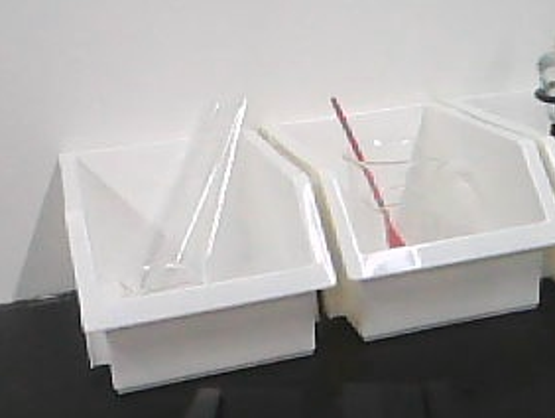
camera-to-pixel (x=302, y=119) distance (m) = 0.797
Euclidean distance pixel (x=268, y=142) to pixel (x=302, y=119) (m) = 0.055
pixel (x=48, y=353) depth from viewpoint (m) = 0.666
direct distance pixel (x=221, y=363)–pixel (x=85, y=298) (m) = 0.096
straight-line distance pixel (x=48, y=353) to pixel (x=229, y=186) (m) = 0.182
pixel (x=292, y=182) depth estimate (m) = 0.620
